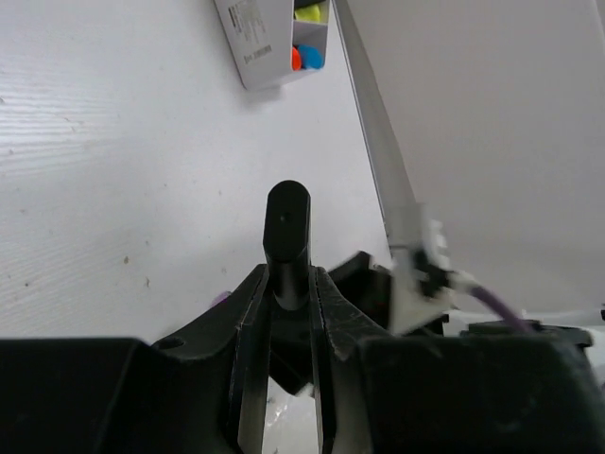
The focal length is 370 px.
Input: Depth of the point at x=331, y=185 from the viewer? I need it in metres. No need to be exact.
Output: Around 0.61 m
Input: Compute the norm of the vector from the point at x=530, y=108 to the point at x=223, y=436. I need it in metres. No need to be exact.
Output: Around 0.83 m
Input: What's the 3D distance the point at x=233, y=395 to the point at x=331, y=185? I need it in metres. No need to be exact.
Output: Around 0.56 m
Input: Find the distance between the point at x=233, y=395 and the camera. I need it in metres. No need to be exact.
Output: Around 0.06 m
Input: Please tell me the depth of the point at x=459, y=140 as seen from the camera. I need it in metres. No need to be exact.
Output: Around 0.77 m
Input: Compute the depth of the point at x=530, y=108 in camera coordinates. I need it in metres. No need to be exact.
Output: Around 0.71 m
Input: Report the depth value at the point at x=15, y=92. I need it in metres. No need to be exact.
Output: Around 0.25 m
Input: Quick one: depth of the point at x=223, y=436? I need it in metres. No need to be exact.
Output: Around 0.07 m
